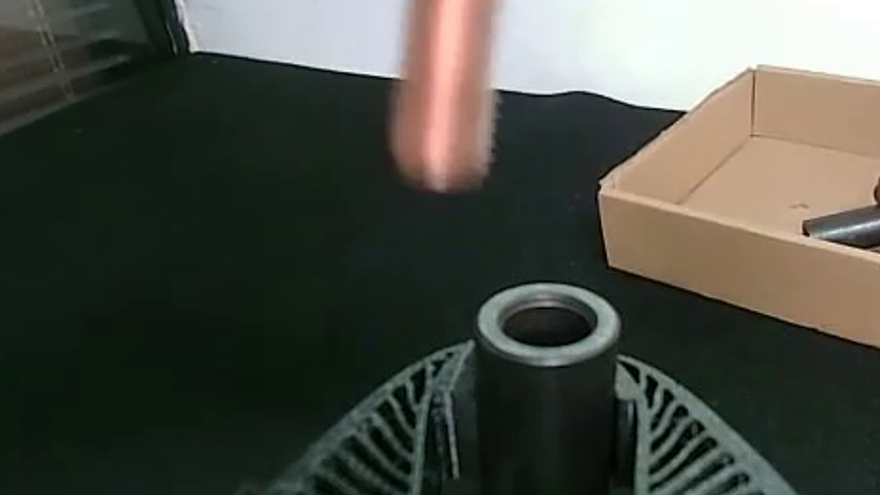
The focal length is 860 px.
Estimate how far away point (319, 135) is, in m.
0.550
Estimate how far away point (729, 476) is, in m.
0.101
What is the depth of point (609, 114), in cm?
52.1
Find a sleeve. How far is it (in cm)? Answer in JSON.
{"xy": [545, 456], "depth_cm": 11.9}
